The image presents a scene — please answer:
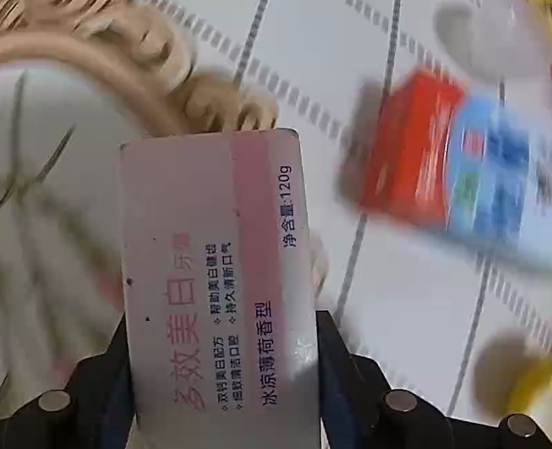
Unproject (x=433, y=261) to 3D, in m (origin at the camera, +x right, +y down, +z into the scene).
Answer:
(0.058, 0.014, 0.146)

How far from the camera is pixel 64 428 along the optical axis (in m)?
0.06

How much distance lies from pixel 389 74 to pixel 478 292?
0.09 meters

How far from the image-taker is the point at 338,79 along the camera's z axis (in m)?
0.15

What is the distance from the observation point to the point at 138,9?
143 millimetres

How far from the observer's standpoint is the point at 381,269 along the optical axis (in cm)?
14.3

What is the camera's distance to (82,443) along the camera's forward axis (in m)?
0.06

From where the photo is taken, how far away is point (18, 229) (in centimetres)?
12.6

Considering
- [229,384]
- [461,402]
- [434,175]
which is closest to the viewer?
[229,384]

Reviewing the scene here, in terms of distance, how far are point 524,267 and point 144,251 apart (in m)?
0.15

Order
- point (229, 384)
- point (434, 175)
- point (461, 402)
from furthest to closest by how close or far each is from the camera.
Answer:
point (461, 402) > point (434, 175) > point (229, 384)

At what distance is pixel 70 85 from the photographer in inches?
5.31

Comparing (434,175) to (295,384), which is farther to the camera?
(434,175)

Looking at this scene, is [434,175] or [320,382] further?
[434,175]

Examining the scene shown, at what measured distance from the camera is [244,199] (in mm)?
94

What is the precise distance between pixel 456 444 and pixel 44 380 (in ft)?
0.41

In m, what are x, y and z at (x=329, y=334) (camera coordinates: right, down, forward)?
(0.014, 0.027, 0.102)

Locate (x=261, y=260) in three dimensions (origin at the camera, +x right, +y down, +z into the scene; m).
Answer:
(-0.003, 0.008, 0.093)

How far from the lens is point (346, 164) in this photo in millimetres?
146

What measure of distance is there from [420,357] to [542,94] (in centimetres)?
13.5

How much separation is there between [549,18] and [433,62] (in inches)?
3.48

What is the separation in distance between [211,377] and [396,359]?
77 millimetres

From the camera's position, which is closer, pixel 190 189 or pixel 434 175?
pixel 190 189
